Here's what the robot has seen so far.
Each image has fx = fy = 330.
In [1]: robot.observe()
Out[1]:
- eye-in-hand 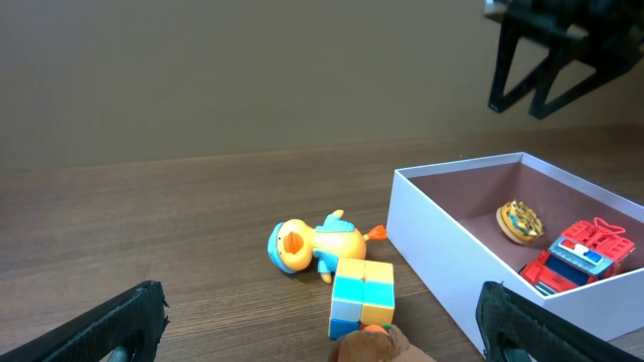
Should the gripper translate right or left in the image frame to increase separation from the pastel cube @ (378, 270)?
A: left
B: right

A

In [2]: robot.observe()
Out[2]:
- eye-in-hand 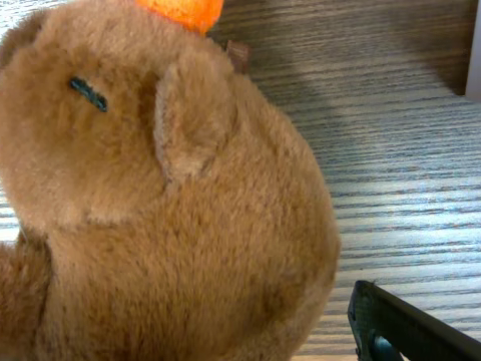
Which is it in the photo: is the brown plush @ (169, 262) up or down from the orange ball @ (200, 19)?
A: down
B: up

A

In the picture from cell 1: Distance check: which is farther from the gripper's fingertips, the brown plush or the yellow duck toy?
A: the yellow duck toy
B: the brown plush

A

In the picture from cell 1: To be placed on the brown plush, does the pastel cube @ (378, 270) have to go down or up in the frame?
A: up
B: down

B

